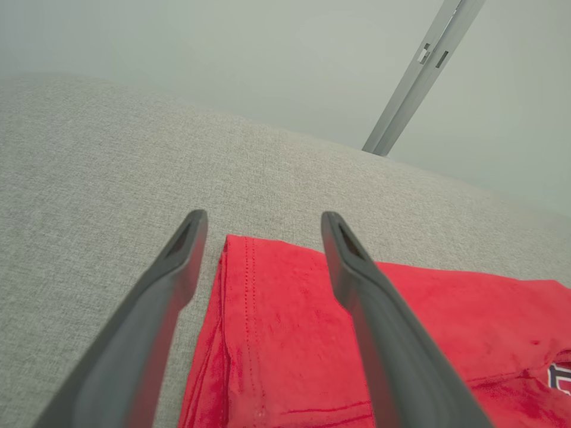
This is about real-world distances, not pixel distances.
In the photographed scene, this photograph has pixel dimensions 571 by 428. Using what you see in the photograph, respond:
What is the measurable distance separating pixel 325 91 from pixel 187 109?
15.51 inches

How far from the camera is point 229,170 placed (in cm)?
27.1

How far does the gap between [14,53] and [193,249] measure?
851mm

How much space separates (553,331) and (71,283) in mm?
326

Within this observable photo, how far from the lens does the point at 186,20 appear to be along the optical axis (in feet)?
1.787

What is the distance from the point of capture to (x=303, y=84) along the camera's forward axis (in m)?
0.639

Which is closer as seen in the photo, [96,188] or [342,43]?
[96,188]

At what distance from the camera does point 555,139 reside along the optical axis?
2.435 ft

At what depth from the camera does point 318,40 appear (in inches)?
22.91

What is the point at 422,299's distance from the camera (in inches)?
8.75

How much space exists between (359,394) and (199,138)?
0.855 feet

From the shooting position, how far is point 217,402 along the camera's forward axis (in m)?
0.135

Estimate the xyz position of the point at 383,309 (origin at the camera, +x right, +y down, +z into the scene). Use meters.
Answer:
(0.023, 0.023, 0.073)

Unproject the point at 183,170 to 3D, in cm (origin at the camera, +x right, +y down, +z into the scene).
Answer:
(-9.1, -3.9, 25.0)

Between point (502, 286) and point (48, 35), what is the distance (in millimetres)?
874

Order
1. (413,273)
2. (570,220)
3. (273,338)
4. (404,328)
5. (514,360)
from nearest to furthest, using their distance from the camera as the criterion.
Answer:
1. (404,328)
2. (273,338)
3. (514,360)
4. (413,273)
5. (570,220)

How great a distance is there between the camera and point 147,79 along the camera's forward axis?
2.014 ft

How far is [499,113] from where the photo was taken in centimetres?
69.9

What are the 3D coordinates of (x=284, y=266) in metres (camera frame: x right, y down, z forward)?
(-0.001, 0.034, 0.192)

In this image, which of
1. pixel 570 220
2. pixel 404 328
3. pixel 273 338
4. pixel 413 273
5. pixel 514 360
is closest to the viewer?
pixel 404 328

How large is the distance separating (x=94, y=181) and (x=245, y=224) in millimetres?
122

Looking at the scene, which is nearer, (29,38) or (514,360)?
(514,360)

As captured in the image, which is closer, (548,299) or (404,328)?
(404,328)
